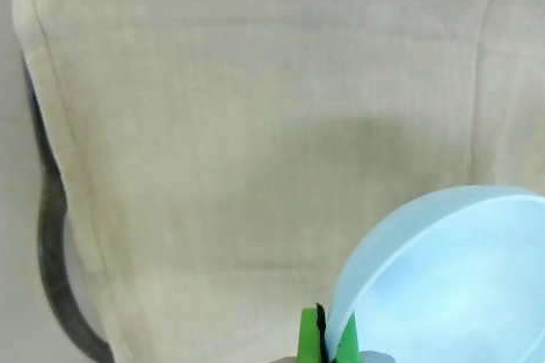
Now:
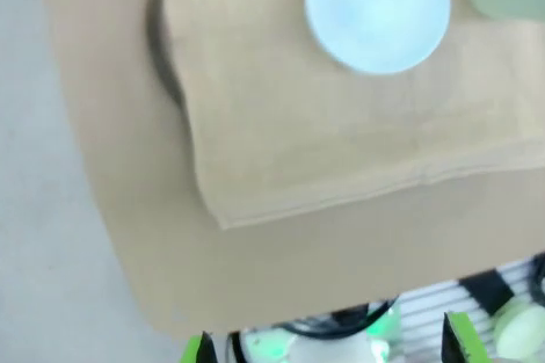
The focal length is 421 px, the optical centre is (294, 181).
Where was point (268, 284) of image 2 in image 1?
out of view
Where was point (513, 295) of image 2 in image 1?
out of view
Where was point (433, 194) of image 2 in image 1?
out of view
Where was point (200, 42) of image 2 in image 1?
[166, 278]
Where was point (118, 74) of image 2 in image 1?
[38, 305]
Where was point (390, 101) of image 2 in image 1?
hidden
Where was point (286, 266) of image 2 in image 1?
out of view
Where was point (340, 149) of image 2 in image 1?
out of view
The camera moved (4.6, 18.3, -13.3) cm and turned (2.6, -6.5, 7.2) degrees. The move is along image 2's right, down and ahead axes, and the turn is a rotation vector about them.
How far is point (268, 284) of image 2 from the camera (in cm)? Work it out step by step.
In image 1: out of view, so can't triangulate
Depth by eye ≈ 42.9 cm
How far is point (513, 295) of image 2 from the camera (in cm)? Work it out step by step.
In image 1: out of view, so can't triangulate
Depth by eye ≈ 62.2 cm
